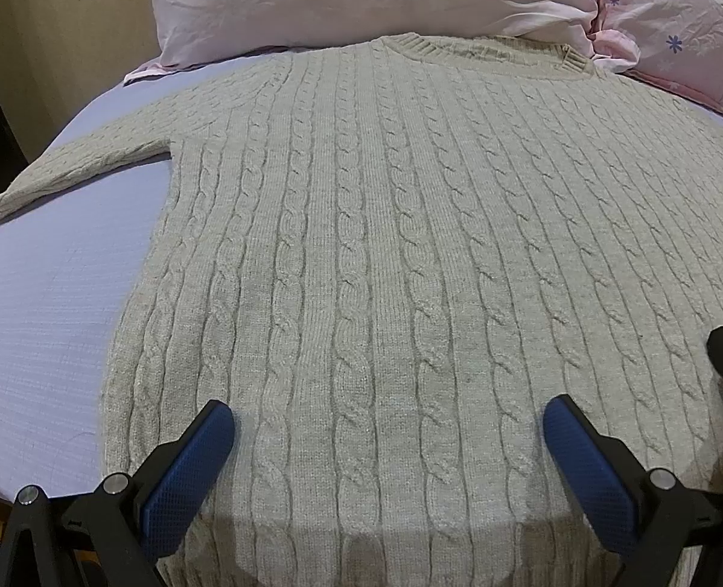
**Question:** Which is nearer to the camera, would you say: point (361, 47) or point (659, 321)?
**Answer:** Point (659, 321)

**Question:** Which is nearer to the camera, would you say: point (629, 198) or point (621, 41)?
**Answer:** Point (629, 198)

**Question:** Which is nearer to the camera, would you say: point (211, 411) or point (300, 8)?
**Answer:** Point (211, 411)

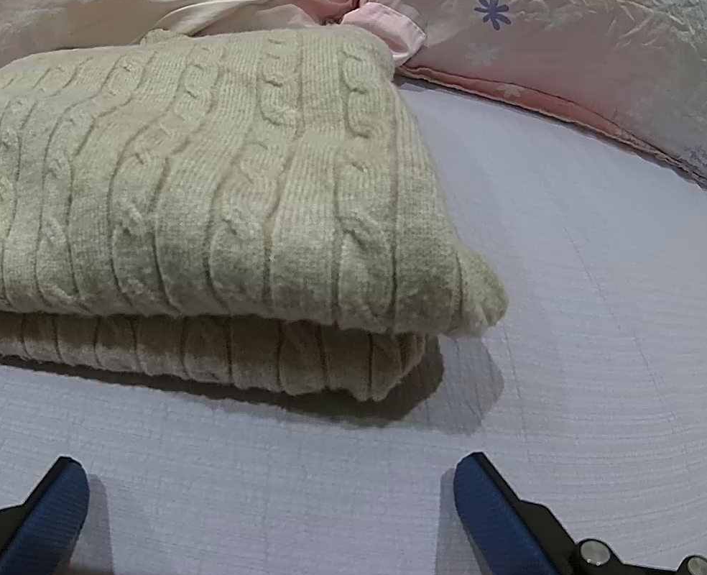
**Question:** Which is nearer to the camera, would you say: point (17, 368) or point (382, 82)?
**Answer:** Point (17, 368)

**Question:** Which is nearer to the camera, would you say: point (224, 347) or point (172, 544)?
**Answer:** Point (172, 544)

